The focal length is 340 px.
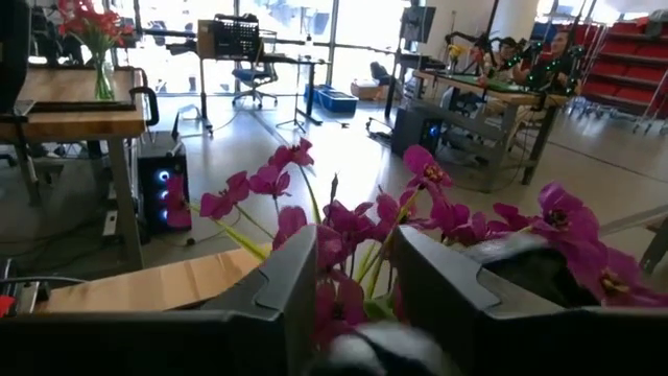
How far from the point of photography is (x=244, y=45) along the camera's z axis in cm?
360.2

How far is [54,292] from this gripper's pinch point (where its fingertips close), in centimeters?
53.0

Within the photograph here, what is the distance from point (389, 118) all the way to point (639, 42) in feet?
13.497

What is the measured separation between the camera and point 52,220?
5.598 feet

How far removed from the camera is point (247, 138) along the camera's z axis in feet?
11.717

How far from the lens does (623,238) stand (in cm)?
236.7

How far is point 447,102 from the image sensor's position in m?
3.402

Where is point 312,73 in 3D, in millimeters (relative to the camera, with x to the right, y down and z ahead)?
(-254, -1446, 4429)

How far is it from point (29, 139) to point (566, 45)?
155.02 inches

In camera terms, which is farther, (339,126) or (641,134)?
(641,134)

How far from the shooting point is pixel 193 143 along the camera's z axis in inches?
128.41

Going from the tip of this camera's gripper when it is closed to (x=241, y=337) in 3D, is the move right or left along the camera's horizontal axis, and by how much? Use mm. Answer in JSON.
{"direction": "left", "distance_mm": 21}

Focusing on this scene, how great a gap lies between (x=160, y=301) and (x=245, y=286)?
456mm

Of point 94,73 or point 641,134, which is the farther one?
point 641,134

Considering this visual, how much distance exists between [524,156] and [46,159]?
12.718 feet

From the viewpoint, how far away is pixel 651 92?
4.993 meters

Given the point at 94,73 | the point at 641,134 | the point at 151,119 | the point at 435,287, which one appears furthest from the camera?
the point at 641,134

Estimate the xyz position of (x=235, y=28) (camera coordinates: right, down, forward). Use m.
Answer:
(-1.003, -1.612, 3.494)

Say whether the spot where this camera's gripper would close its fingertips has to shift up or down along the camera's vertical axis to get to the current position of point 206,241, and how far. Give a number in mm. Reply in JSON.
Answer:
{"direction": "down", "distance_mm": 310}

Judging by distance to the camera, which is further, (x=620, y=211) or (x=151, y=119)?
(x=620, y=211)

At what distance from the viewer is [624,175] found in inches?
136.87

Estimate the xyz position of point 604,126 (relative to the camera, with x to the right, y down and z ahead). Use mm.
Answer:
(4212, -882, 5160)

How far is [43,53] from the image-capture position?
1794 millimetres

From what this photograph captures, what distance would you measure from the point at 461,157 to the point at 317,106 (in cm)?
224.8

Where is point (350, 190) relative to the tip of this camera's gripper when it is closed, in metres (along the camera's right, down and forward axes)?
(0.134, 0.032, 2.588)

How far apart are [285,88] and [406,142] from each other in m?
2.264

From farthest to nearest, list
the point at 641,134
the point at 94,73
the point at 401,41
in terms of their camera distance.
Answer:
the point at 641,134 > the point at 401,41 > the point at 94,73
